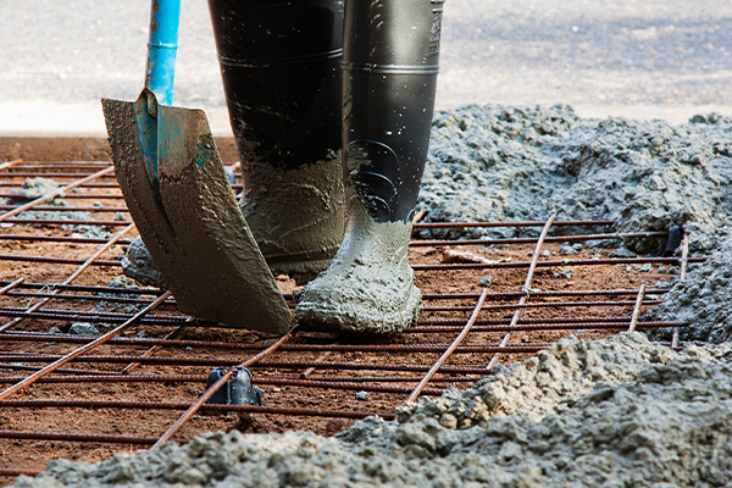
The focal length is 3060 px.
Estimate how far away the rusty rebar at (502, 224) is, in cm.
495.0
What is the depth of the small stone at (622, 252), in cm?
482.1
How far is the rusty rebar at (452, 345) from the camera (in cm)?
424.9
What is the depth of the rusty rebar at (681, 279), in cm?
463.6
